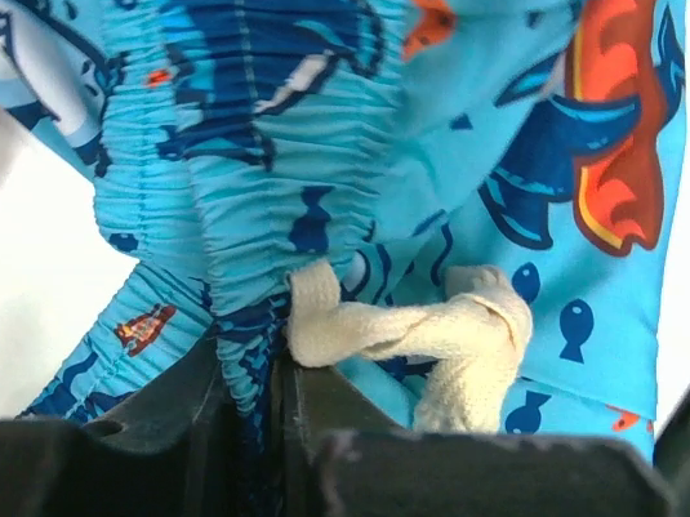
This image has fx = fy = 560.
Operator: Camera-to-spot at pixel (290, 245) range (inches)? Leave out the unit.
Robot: 3.7
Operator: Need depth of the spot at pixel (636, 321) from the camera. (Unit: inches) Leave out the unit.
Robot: 6.0
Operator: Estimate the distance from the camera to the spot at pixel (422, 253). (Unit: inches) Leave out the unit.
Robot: 5.2
